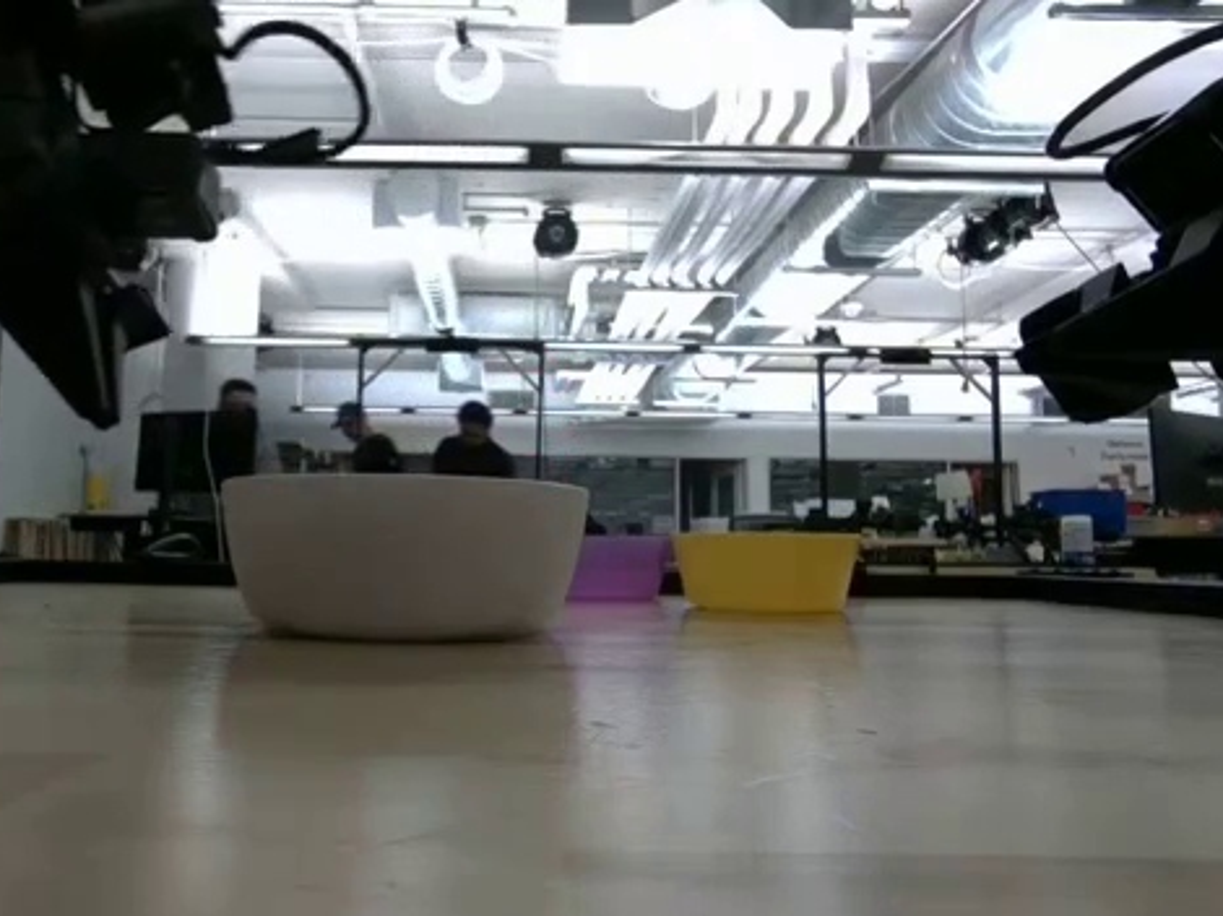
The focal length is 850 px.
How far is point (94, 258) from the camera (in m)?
0.379
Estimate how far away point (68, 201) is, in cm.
37.4
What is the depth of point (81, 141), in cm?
39.9
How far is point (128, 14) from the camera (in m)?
0.416
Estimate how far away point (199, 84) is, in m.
0.435
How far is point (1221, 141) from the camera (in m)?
0.333
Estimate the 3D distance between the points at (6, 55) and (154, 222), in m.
0.098
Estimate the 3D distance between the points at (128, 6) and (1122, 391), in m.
0.491
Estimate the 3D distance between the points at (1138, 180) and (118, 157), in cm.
45.7
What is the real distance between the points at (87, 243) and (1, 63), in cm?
11.2
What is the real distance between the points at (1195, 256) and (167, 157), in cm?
42.9
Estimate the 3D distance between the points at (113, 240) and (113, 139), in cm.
5.0
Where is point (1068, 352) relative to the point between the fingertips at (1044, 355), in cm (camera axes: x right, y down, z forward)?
0.1, 0.1, -1.3
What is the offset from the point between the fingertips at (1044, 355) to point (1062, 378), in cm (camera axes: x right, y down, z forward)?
1.6, 0.8, 1.3
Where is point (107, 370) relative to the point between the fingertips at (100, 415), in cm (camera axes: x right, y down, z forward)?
-0.3, -2.2, 1.4
